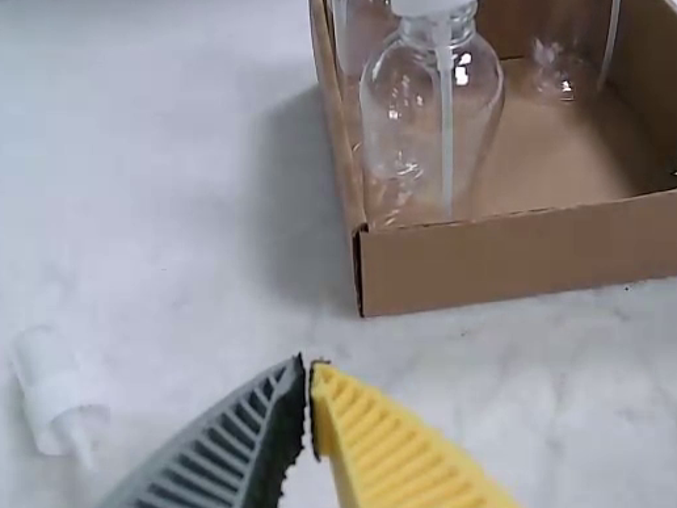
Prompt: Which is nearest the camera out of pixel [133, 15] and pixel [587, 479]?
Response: pixel [587, 479]

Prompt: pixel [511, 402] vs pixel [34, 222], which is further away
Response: pixel [34, 222]

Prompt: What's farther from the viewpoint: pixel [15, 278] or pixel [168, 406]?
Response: pixel [15, 278]

